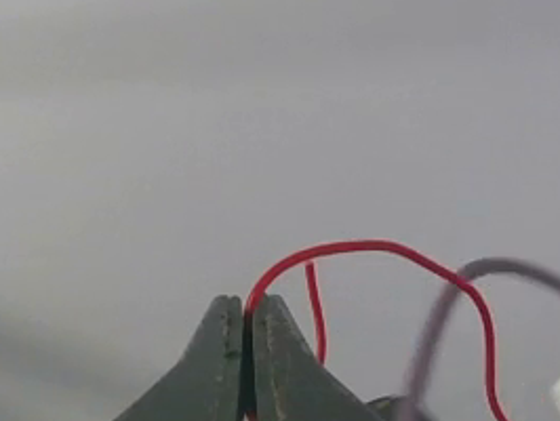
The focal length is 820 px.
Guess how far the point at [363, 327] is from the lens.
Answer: 26.9 in
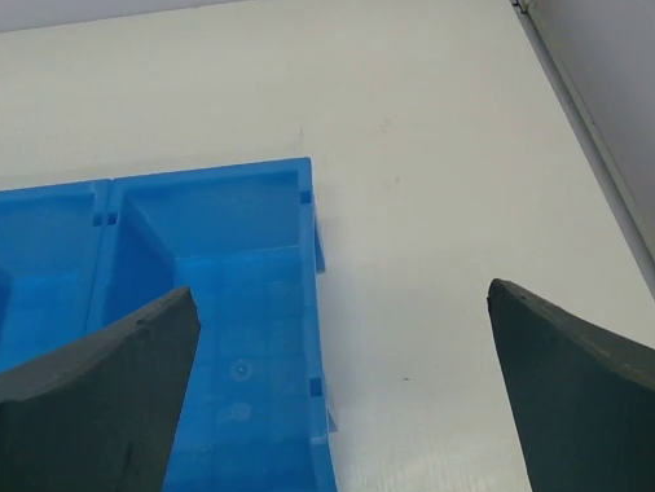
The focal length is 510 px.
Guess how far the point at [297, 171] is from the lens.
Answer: 14.8 in
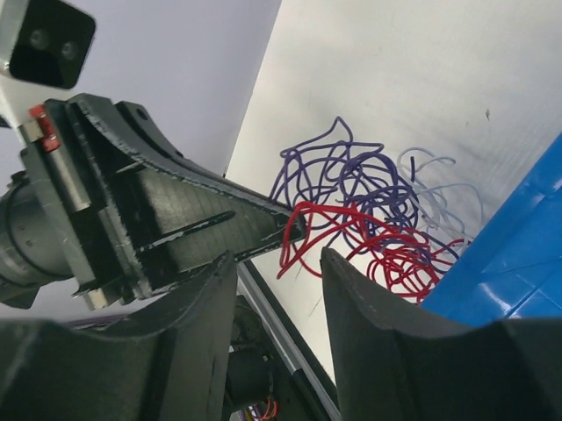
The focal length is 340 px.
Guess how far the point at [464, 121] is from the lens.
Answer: 9.5 in
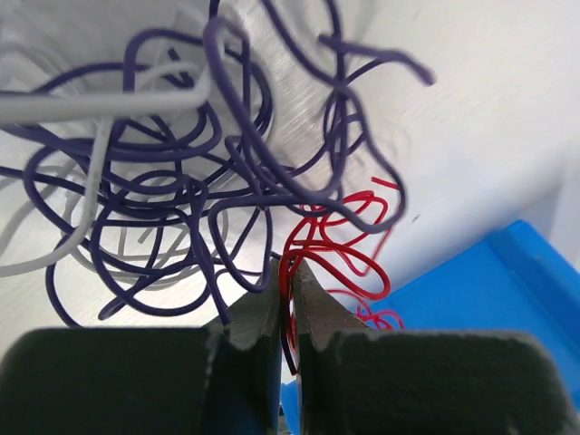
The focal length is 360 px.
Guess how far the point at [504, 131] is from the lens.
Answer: 6.4 in
